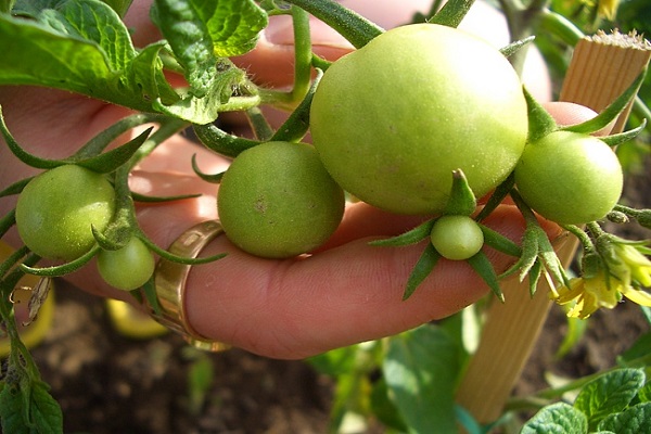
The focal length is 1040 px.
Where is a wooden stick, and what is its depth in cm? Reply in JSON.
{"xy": [519, 308], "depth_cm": 23.5}
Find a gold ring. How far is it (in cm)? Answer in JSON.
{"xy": [177, 284], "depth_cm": 20.7}
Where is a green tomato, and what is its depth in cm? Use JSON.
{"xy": [419, 117], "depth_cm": 15.9}
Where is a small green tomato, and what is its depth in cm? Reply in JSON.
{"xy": [64, 212], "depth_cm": 18.0}
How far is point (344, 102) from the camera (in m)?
0.163
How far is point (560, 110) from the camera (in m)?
0.182
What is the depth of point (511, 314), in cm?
23.9
